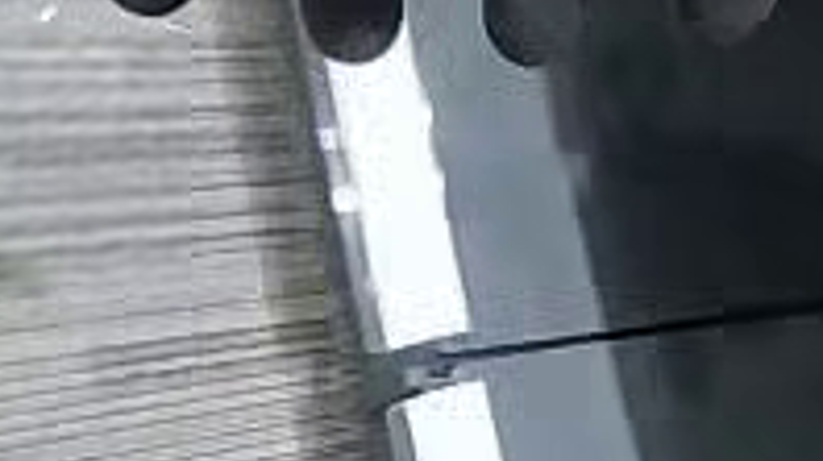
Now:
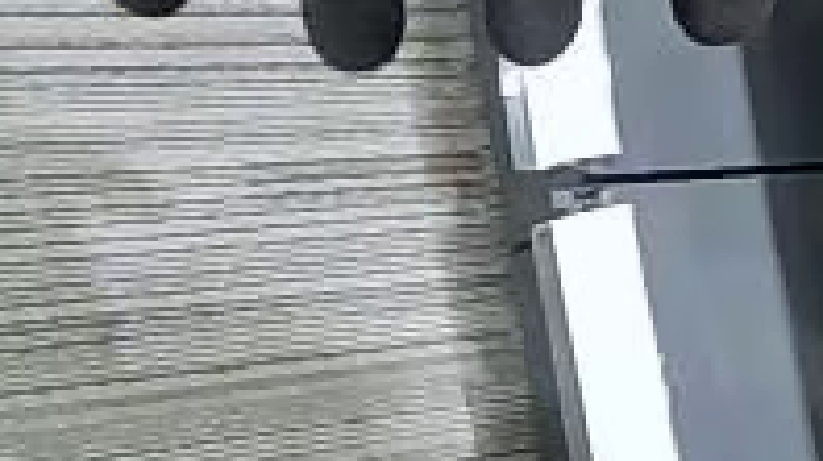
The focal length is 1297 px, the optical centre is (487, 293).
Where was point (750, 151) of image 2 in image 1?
[594, 318]
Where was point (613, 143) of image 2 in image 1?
[462, 321]
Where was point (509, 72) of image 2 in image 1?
[353, 256]
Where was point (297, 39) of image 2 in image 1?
[135, 220]
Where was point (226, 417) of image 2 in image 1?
out of view
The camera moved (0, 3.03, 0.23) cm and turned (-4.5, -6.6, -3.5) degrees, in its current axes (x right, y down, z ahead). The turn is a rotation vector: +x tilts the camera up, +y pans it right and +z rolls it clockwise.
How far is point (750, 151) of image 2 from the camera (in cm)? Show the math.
Match in image 1: (594, 318)
Lens distortion: small
Without the rotation = (594, 318) rotated by (4.5, 6.6, 3.5) degrees = (748, 227)
Parallax in y = 227 - 151 = 76 px
Pixels from centre = 227 - 293 = -66 px
Depth = (focal length * move down - pixels from centre * move ahead) / parallax = (1297 * 3.03 - (-66) * 0.23) / 76 = (3929.91 - (-15.18)) / 76 = 3945.09 / 76 = 51.9 cm
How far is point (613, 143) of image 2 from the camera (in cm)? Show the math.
Match in image 1: (462, 321)
Lens distortion: small
Without the rotation = (462, 321) rotated by (4.5, 6.6, 3.5) degrees = (613, 222)
Parallax in y = 222 - 143 = 79 px
Pixels from centre = 222 - 293 = -71 px
Depth = (focal length * move down - pixels from centre * move ahead) / parallax = (1297 * 3.03 - (-71) * 0.23) / 79 = (3929.91 - (-16.33)) / 79 = 3946.24 / 79 = 50.0 cm
